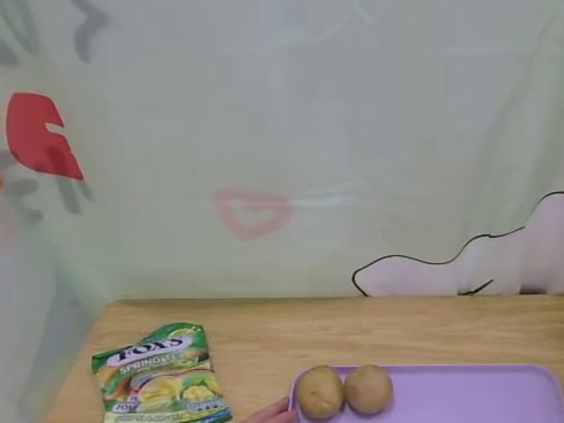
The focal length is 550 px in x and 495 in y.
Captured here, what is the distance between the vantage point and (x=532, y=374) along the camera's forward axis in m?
0.56

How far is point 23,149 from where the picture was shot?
2.038 ft

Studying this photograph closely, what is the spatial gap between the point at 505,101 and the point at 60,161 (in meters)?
0.45

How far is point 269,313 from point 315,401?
0.20m

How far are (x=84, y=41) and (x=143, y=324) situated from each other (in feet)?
1.36

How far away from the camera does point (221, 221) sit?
623 millimetres

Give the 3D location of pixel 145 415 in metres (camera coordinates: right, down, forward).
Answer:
(-0.142, 0.239, 0.588)

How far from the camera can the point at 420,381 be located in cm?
58.6

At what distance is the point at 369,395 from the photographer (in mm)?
556

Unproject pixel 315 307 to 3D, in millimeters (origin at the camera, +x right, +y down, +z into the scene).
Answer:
(46, 145, 741)

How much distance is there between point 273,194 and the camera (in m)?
0.59

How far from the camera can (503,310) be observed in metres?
0.67

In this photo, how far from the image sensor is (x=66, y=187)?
64.4cm

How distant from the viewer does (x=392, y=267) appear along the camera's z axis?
680mm

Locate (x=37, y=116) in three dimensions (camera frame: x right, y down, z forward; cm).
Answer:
(-22.8, -9.5, 59.7)
